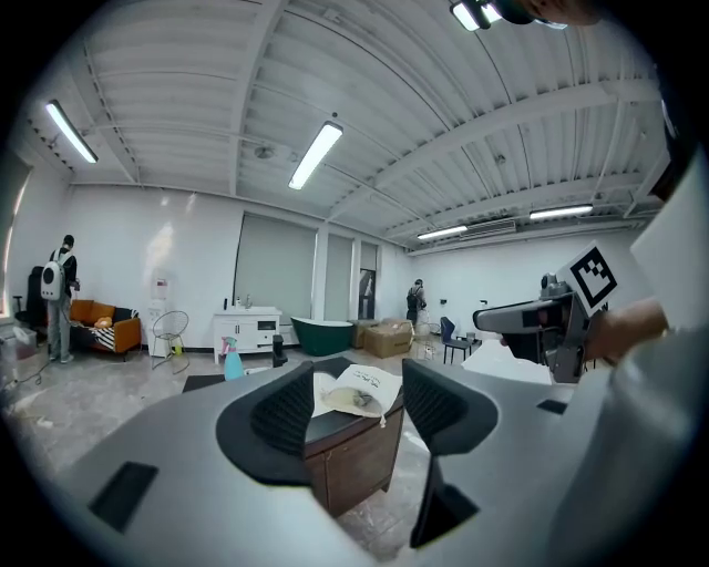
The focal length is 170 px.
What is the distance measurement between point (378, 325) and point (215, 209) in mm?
3794

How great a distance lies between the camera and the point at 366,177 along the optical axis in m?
2.265

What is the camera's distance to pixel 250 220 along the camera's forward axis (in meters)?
2.745

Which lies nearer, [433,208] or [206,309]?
[206,309]

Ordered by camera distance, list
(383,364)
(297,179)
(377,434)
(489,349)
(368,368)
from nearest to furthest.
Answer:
(377,434), (368,368), (489,349), (297,179), (383,364)

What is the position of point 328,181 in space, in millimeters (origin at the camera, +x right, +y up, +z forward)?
(-410, 1595, 2370)

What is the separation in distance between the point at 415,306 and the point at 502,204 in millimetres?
2781

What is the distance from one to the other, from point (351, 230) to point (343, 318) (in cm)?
213.2

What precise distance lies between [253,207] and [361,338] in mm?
3277

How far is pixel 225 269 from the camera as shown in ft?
7.915

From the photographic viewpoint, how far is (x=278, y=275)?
119.87 inches

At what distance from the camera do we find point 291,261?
3.218m

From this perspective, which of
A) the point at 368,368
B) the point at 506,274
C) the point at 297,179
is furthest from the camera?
the point at 506,274

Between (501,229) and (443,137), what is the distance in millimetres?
2660

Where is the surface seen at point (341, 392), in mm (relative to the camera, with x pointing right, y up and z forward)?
(-42, -366, 493)

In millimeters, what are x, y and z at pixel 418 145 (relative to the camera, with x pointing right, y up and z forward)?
(741, 1599, 1554)

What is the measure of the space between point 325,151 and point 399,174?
3.268 ft

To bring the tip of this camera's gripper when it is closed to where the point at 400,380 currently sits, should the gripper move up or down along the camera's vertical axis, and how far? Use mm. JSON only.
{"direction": "down", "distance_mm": 354}

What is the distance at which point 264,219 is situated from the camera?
2892mm

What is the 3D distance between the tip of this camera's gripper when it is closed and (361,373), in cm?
58.0

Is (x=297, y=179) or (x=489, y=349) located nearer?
(x=489, y=349)

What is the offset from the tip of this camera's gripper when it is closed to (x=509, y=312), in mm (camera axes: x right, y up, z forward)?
(180, 16, 49)

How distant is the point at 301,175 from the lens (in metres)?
1.782

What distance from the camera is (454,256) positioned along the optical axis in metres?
4.205

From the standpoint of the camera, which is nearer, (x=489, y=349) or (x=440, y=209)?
(x=489, y=349)

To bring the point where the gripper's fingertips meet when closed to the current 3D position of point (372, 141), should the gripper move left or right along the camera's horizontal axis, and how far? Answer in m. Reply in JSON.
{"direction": "right", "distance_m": 0.200}

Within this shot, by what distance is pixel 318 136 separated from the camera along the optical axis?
1.219m
